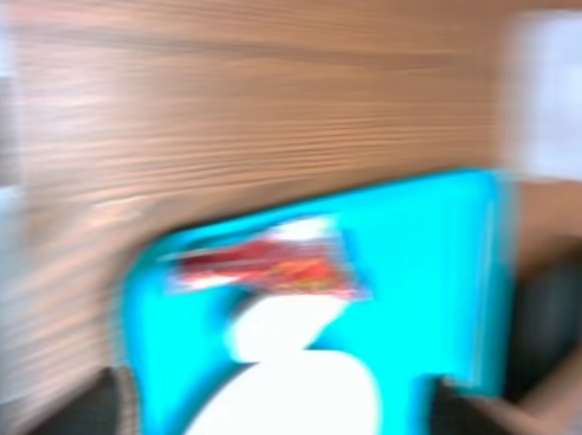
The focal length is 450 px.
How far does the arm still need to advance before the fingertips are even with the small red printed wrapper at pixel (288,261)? 7.5 inches
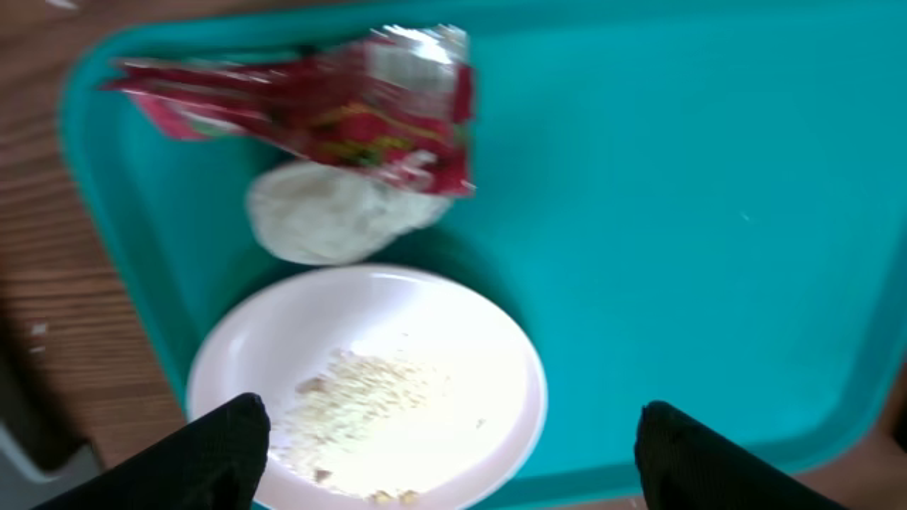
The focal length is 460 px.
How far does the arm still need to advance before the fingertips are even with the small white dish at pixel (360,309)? 4.9 inches
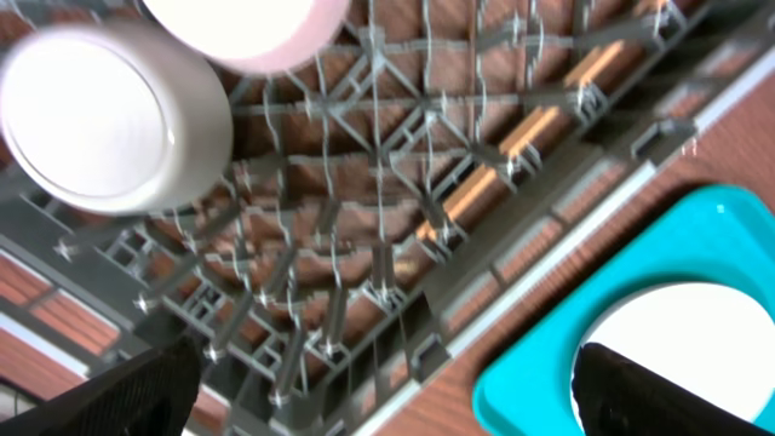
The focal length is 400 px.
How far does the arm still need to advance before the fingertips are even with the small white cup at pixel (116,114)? 5.1 inches
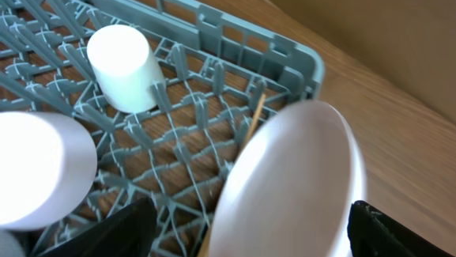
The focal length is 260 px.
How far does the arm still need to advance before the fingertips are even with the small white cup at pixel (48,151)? 4.8 inches
